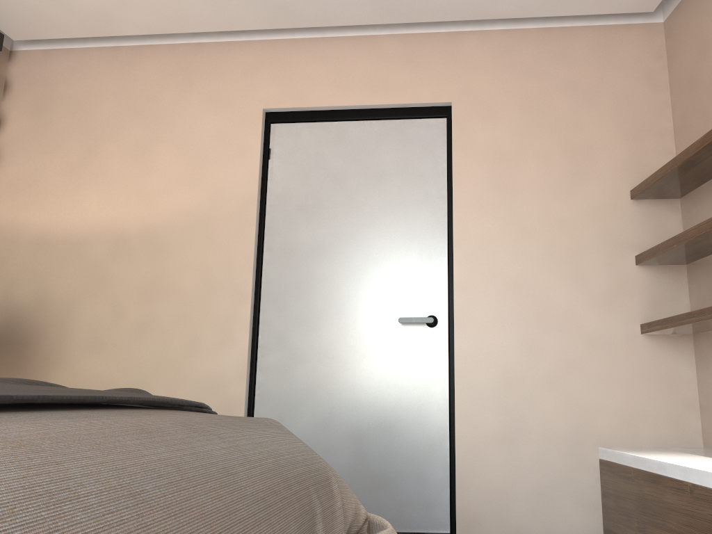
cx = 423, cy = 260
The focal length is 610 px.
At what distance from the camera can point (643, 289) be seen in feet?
9.45

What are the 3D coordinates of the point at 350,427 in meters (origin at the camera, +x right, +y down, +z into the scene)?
(-0.35, 0.79, 2.90)

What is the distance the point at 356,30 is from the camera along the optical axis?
3.29m

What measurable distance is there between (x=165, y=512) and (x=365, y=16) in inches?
116

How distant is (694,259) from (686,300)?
214 mm

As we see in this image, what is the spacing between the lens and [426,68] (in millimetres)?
3212

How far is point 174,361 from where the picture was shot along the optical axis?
2.98 meters

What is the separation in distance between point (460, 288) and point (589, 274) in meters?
0.62

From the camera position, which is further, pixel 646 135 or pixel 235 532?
pixel 646 135

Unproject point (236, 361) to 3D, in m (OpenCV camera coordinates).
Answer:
(-0.91, 0.48, 2.96)

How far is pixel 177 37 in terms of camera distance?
3.37m

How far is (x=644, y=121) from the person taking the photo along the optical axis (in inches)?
120

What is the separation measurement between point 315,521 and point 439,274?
2083mm

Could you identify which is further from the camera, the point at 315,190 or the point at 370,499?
the point at 315,190

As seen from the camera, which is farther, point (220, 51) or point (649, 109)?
point (220, 51)

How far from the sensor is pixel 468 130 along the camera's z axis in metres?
3.12

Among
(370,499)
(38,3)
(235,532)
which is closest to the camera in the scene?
(235,532)

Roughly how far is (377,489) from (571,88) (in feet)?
7.19

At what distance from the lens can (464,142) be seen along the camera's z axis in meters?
3.11

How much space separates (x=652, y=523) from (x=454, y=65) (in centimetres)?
231

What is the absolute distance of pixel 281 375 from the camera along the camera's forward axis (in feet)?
9.77

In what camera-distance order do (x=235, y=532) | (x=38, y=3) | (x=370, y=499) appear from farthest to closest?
1. (x=38, y=3)
2. (x=370, y=499)
3. (x=235, y=532)

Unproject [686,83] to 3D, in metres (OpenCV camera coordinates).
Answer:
(1.26, -0.85, 2.92)
